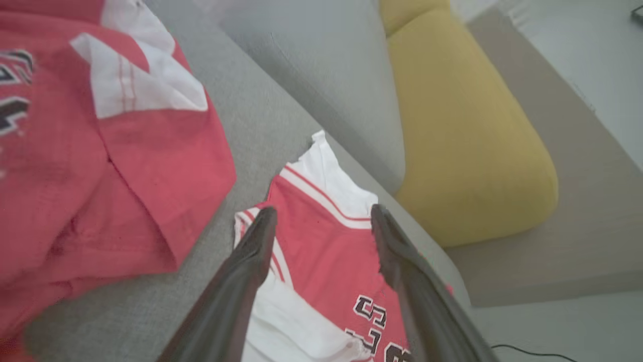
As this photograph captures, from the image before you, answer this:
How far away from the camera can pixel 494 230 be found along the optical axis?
0.735 m

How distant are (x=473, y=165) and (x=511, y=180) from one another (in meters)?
0.094

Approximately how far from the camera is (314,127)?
13.59 inches

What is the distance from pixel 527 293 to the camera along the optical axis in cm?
75.7

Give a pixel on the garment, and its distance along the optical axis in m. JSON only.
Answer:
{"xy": [326, 251], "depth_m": 0.248}

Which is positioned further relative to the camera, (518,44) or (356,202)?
(518,44)

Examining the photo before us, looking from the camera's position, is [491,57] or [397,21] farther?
[397,21]

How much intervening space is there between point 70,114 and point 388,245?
0.139m

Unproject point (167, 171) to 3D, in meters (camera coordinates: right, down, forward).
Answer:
(-0.088, -0.012, 0.139)

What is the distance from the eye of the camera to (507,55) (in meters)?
1.153

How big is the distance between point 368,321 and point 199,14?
37.9 cm

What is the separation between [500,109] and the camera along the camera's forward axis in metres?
0.706

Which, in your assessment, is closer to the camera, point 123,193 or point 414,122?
point 123,193

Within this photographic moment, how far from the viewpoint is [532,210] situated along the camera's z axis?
2.132 feet

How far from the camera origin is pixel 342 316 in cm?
23.8

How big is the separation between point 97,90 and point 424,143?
2.715 ft

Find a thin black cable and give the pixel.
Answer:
[532,352]

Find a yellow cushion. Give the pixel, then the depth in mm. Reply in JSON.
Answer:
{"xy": [467, 141], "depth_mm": 701}

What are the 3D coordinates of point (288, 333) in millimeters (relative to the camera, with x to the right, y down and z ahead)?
(-25, 107, 184)

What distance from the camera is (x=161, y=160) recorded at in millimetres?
138
